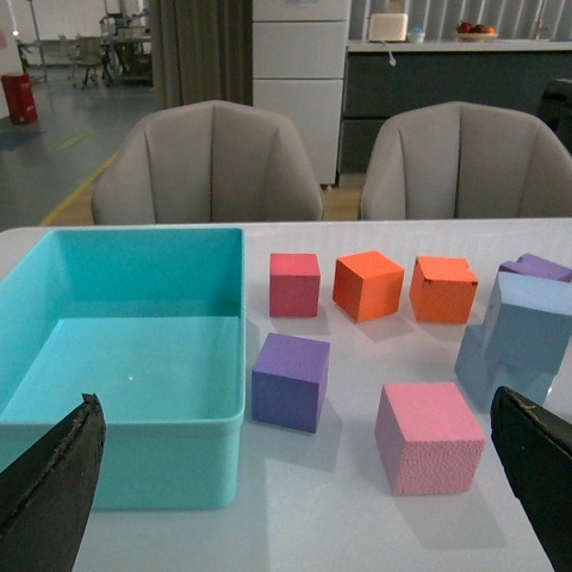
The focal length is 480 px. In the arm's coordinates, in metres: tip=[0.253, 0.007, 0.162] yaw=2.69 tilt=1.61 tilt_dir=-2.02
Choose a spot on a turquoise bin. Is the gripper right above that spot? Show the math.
Turquoise bin: pixel (117, 411)
Where the gripper would land: below the image
Error right in the image ≈ -0.118 m
Error up in the image ≈ 0.265 m
Image right, in the arm's axes = (cos(yaw), sin(yaw)) = (cos(2.69), sin(2.69)) = (-0.900, 0.436)
Image up, in the arm's axes = (-sin(yaw), cos(yaw)) = (-0.436, -0.900)
Move = error right × image right + error up × image up = -0.118 × (-0.900, 0.436) + 0.265 × (-0.436, -0.900) = (-0.009, -0.290) m
New position = tip + move = (0.253, 0.007) + (-0.009, -0.290) = (0.244, -0.283) m
Distance to move = √((-0.009)² + (-0.290)²) = 0.290 m
Lined up (within 0.02 m)? 0.290 ≥ 0.02, so no
